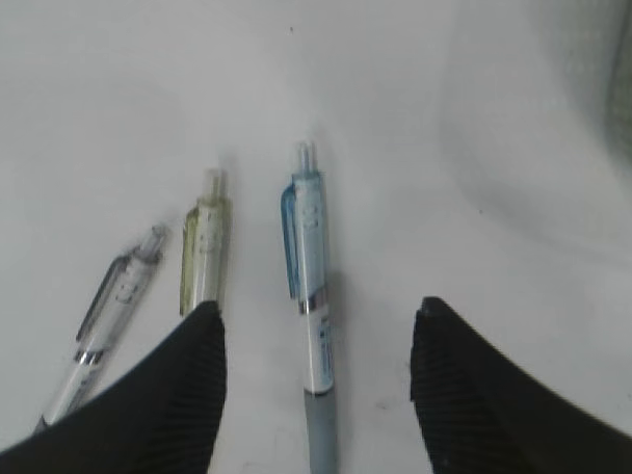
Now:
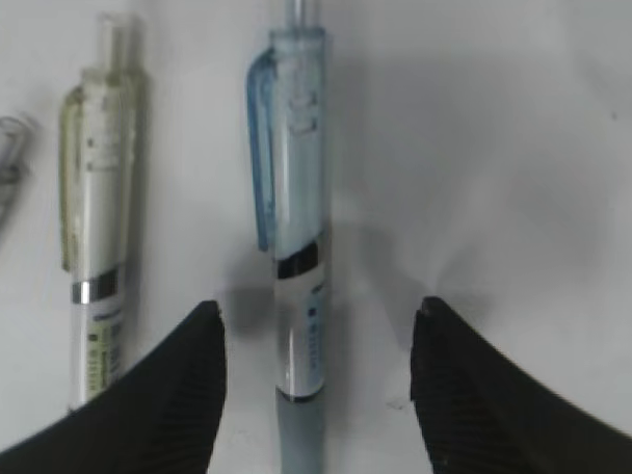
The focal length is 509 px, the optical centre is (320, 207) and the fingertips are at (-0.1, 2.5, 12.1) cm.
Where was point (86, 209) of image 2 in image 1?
[196, 274]
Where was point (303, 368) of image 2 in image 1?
[318, 372]
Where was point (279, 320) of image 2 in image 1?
[303, 341]
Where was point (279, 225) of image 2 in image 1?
[301, 281]
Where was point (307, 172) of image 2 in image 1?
[314, 249]
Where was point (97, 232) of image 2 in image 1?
[202, 286]
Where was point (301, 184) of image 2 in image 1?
[312, 256]
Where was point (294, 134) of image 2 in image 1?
[306, 229]
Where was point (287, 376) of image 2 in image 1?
[309, 378]
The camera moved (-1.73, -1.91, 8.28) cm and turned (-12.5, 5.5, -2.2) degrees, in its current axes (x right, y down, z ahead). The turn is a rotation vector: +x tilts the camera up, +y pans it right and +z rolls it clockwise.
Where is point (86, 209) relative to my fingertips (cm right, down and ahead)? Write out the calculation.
In image 1: (196, 274)
Lens distortion: small
Corrected for the turn = (196, 274) rotated by (12.5, -5.5, 2.2) degrees = (143, 157)
Parallax in x = 143 - 86 = 57 px
Pixels from centre = 143 - 320 = -177 px
Depth = (focal length * move right - pixels from centre * move ahead) / parallax = (509 * (-1.73) - (-177) * 8.28) / 57 = (-880.57 - (-1465.56)) / 57 = 584.99 / 57 = 10.3 cm
Right of the camera = (x - centre x) * depth / focal length = (86 - 320) * 10.3 / 509 = -4.7 cm
Down from the camera = (y - centre y) * depth / focal length = (209 - 207) * 10.3 / 509 = 0.0 cm
Offset = (right, down, depth) - fingertips = (-4.7, 0.0, 10.3) - (-0.1, 2.5, 12.1) = (-4.6, -2.5, -1.8) cm
Would closing now pinch that exact spot? no
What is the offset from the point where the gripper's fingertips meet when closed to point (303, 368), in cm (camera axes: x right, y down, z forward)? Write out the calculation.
In image 1: (318, 372)
Lens distortion: small
Corrected for the turn = (318, 372) rotated by (12.5, -5.5, 2.2) degrees = (266, 255)
Parallax in y = 255 - 368 = -113 px
Pixels from centre = 255 - 207 = 48 px
Depth = (focal length * move down - pixels from centre * move ahead) / parallax = (509 * (-1.91) - 48 * 8.28) / (-113) = (-972.19 - 397.44) / (-113) = -1369.63 / (-113) = 12.1 cm
Right of the camera = (x - centre x) * depth / focal length = (303 - 320) * 12.1 / 509 = -0.4 cm
Down from the camera = (y - centre y) * depth / focal length = (368 - 207) * 12.1 / 509 = 3.8 cm
Offset = (right, down, depth) - fingertips = (-0.4, 3.8, 12.1) - (-0.1, 2.5, 12.1) = (-0.3, 1.3, 0.0) cm
Would closing now pinch that exact spot? maybe
